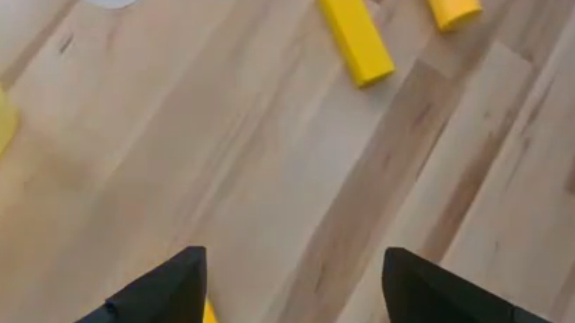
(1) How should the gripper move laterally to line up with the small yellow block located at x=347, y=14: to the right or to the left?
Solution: right
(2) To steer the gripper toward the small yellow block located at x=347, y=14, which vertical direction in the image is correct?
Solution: up
